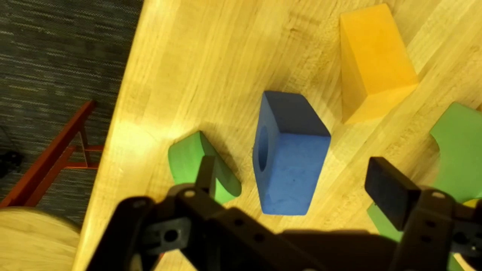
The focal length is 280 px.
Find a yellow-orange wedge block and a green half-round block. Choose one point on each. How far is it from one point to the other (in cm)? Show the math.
Yellow-orange wedge block: pixel (376, 56), depth ≈ 20.4 cm
Green half-round block: pixel (186, 157), depth ≈ 24.8 cm
Difference across the image ≈ 16.8 cm
Depth difference = 24.8 − 20.4 = 4.4 cm
Distance = √(difference across the image² + depth difference²) = √(16.8² + 4.4²) = 17.4 cm
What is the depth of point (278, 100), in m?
0.23
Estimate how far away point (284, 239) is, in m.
0.08
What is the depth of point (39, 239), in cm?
75.7
